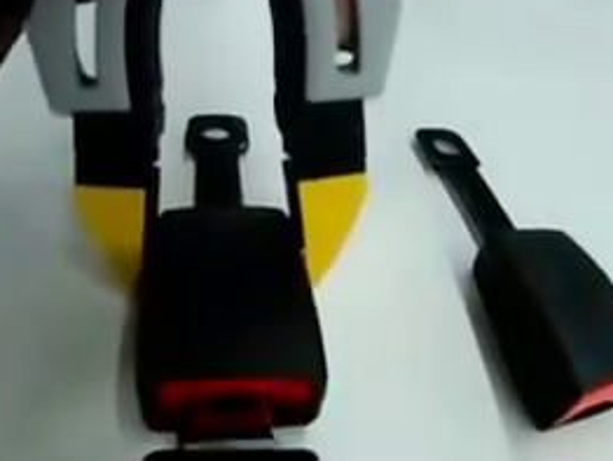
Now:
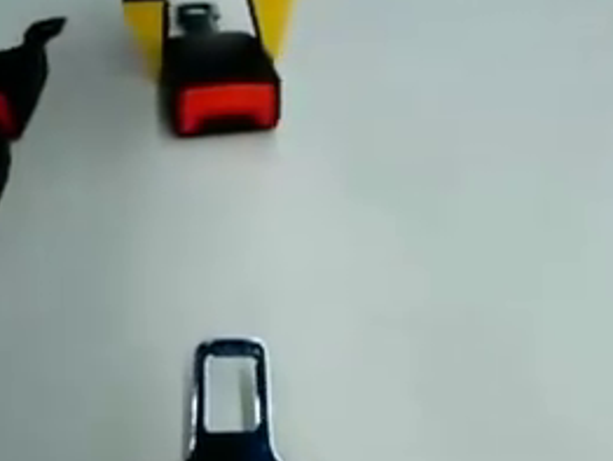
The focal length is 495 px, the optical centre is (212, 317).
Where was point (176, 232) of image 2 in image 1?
out of view
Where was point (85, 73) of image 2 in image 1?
hidden
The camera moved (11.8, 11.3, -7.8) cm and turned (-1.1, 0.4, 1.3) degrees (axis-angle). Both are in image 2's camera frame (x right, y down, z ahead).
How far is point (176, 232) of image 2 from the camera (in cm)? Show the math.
Same point in image 1: out of view, so can't triangulate
Depth ≈ 18.8 cm
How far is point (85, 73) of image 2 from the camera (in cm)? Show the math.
Same point in image 1: hidden, so can't triangulate
Depth ≈ 25.7 cm
